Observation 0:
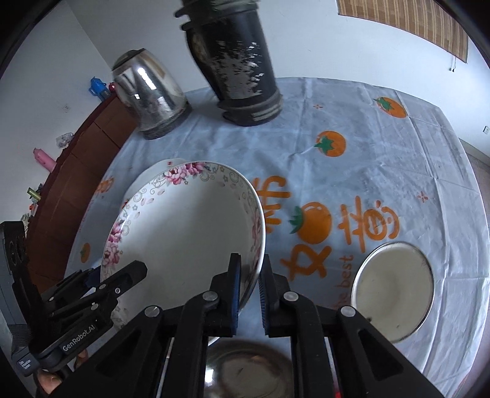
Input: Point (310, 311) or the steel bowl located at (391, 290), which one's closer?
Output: point (310, 311)
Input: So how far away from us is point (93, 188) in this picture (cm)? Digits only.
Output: 147.5
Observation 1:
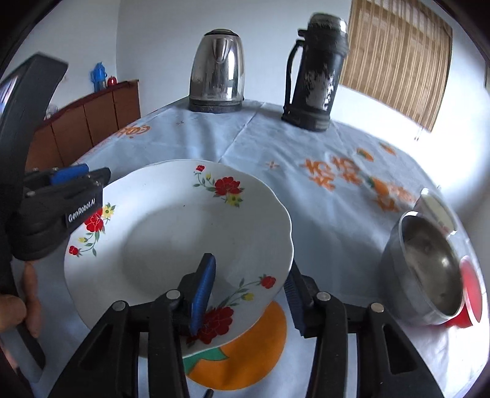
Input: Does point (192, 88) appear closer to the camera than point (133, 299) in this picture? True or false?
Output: false
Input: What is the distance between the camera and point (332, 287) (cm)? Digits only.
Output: 15.2
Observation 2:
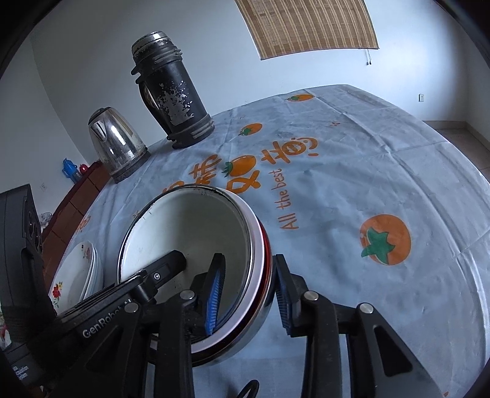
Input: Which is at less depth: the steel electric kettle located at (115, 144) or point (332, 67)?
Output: steel electric kettle located at (115, 144)
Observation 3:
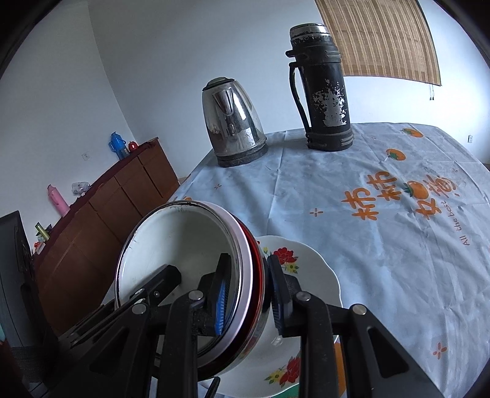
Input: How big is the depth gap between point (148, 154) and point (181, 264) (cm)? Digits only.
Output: 183.9
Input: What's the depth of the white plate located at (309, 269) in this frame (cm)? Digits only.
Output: 18.0
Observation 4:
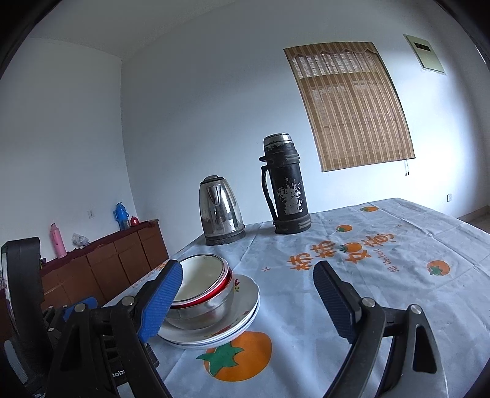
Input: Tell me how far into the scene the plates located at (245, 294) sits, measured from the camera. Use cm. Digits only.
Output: 27.7
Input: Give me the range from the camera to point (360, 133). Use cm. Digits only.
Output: 159.0
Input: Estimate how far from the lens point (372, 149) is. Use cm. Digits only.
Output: 158.0
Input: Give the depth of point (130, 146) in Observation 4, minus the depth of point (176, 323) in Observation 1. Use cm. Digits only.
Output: 230.3
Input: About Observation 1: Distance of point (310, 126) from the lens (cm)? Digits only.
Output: 42.4
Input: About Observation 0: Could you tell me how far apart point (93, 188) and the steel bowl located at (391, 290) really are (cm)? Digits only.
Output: 224.2
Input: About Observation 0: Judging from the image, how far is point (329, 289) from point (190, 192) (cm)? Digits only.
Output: 18.7
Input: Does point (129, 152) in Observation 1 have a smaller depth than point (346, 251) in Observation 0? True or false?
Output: false
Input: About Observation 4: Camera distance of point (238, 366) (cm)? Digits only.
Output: 16.9
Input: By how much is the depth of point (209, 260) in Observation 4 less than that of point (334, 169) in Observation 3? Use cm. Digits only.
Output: 7.7
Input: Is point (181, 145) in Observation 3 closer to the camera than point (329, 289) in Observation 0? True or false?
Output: false
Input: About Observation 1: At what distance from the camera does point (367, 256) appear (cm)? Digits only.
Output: 18.1
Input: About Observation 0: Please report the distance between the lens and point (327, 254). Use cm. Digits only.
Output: 20.9
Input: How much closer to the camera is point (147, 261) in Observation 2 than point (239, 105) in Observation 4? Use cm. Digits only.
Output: 169.3
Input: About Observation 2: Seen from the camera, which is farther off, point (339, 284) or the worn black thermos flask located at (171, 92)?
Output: worn black thermos flask located at (171, 92)
